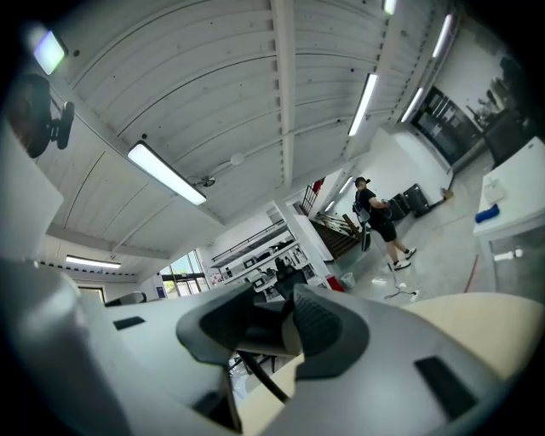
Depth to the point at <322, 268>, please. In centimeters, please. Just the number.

244.7

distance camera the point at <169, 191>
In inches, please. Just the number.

55.0

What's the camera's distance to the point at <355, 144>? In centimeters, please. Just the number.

277.1

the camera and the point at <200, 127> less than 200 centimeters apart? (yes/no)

yes

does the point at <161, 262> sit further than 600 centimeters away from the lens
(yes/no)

no

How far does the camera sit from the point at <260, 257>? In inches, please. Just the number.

98.5

